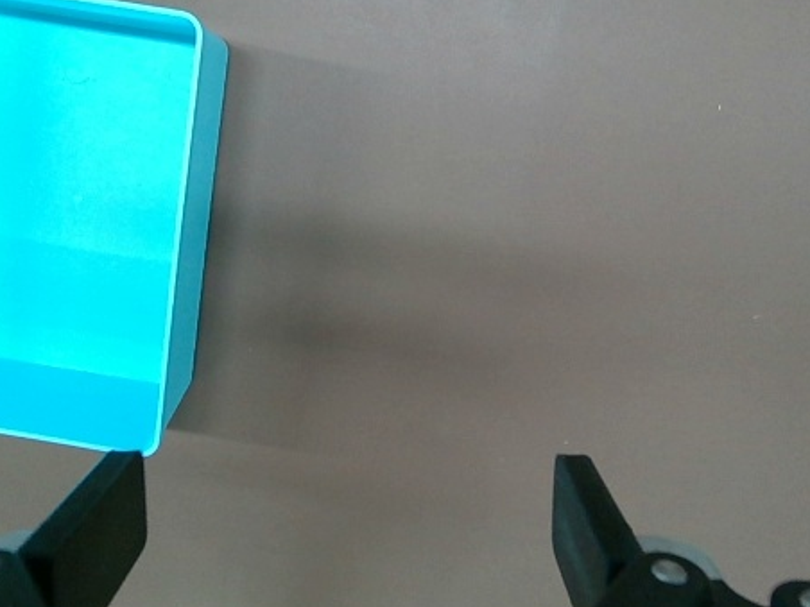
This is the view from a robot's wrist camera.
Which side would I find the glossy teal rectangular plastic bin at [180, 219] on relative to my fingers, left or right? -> left
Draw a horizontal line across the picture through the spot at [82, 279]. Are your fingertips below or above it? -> below
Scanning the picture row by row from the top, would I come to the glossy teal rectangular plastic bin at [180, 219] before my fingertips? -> yes
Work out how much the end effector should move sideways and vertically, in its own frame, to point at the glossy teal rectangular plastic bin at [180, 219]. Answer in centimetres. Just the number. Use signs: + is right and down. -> [-13.6, -2.8]
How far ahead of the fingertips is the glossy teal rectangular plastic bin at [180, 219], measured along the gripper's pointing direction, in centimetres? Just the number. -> 30.8
